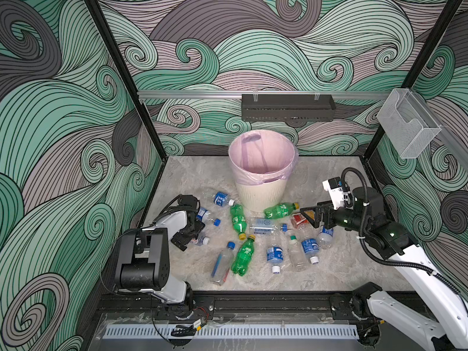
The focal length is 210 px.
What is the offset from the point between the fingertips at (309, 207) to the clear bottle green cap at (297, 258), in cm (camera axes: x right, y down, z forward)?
-0.8, 23.2, 15.4
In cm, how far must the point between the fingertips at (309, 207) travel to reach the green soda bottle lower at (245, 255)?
31.4
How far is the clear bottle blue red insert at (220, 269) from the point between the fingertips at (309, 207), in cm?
42.8
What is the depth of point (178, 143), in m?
1.214
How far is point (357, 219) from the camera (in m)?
0.571
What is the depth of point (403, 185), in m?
0.981
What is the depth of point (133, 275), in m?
0.444
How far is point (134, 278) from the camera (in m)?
0.443
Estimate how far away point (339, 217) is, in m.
0.609
